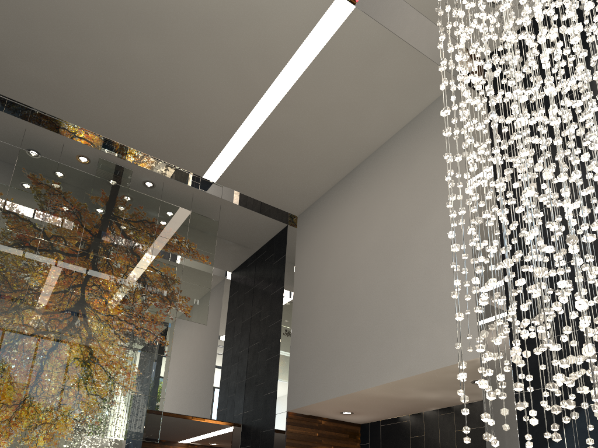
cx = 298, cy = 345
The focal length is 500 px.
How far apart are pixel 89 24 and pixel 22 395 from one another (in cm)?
393

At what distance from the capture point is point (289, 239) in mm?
8051

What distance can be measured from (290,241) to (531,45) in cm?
495

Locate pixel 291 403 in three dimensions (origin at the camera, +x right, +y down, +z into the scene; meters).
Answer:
(-0.11, 0.81, 6.89)

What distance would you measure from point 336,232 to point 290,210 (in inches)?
51.4

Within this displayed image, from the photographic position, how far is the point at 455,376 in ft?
16.3

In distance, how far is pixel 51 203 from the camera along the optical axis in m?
6.34

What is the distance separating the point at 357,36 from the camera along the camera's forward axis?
16.4ft

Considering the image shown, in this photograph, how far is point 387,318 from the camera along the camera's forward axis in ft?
18.2

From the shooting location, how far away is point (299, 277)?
7.49 m

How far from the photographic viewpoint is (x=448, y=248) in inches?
196

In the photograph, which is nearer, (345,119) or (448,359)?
(448,359)

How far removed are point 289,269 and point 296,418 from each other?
2353 mm

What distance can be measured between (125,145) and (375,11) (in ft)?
11.7

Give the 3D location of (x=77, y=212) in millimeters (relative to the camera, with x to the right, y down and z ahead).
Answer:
(-2860, -1716, 6499)

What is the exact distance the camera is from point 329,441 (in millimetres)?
7192

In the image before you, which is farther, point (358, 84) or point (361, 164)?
point (361, 164)

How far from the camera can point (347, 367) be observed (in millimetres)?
5975

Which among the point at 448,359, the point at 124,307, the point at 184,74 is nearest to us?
the point at 448,359

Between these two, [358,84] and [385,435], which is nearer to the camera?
[358,84]

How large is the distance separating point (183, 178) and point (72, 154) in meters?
1.48

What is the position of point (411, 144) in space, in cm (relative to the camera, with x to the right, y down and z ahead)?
(131, -233, 587)

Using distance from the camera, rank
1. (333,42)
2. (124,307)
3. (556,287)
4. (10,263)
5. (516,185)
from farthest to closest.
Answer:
(124,307) → (10,263) → (333,42) → (556,287) → (516,185)
